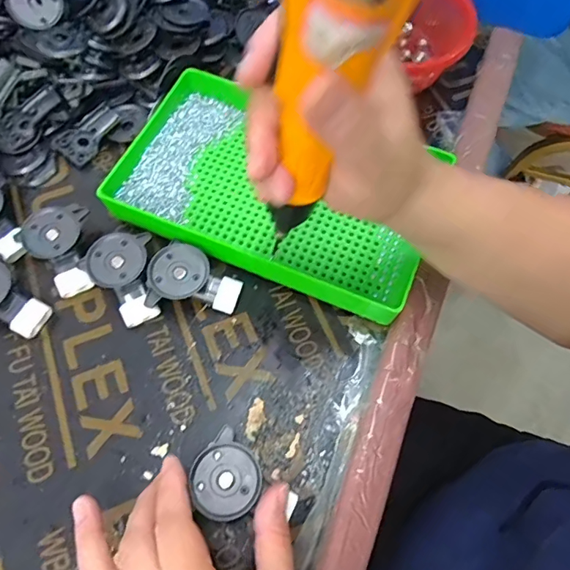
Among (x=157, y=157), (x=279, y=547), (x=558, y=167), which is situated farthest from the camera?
(x=558, y=167)

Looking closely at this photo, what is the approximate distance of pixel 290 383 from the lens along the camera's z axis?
1.122 feet

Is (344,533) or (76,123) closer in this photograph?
(344,533)

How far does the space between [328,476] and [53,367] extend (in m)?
0.212

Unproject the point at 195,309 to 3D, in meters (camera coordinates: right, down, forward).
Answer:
(-0.069, 0.019, 0.365)

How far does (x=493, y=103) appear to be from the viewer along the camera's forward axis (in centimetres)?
44.0

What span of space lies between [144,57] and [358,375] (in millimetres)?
346

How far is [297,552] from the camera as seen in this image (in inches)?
11.54

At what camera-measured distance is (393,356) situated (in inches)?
13.44

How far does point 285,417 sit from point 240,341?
0.212 ft

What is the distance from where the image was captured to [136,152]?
0.392 metres

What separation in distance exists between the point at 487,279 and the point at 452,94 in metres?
0.225

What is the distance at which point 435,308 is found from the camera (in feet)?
1.194

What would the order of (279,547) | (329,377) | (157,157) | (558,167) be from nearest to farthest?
(279,547)
(329,377)
(157,157)
(558,167)

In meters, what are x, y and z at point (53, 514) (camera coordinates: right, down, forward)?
(-0.149, 0.148, 0.305)

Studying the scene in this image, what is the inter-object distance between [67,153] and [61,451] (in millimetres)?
252

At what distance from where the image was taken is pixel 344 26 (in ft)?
0.549

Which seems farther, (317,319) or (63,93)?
(63,93)

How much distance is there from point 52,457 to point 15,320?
0.103 meters

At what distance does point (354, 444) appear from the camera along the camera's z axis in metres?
0.322

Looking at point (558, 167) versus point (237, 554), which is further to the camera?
point (558, 167)

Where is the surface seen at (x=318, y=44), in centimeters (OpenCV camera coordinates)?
(1.3, -9.1, 17.8)

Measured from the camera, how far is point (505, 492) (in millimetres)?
337
